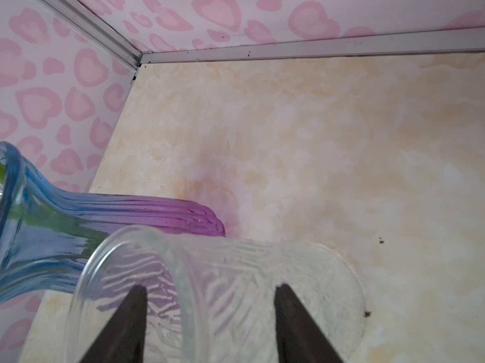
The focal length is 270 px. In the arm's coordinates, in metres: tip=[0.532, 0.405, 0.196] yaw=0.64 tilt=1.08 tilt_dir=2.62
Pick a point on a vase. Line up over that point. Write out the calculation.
Vase: at (24, 251)
Where the gripper would land: (206, 300)
Gap right in the picture ~ -0.106 m
Gap up in the picture ~ 0.022 m
Picture right, in the arm's axes = (cos(yaw), sin(yaw)) = (cos(0.64), sin(0.64)) = (0.802, 0.597)
Picture up, in the arm's axes = (-sin(yaw), cos(yaw)) = (-0.597, 0.802)
Move = gap right * picture right + gap up * picture up = -0.106 * (0.802, 0.597) + 0.022 * (-0.597, 0.802) = (-0.098, -0.046) m
New position = tip + move = (0.532, 0.405) + (-0.098, -0.046) = (0.434, 0.359) m
Length of the move = sqrt((-0.098)**2 + (-0.046)**2) = 0.108 m
Lined up to begin with (within 0.02 m)? 0.108 >= 0.02, so no
